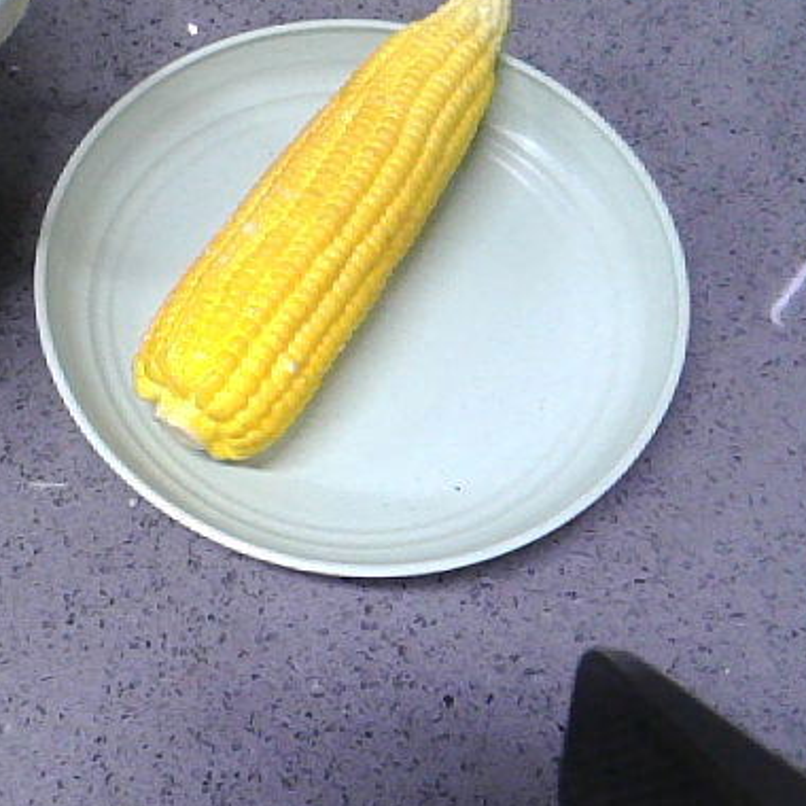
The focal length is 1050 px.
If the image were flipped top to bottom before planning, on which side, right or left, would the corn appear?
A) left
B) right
A)
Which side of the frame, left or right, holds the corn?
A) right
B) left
B)
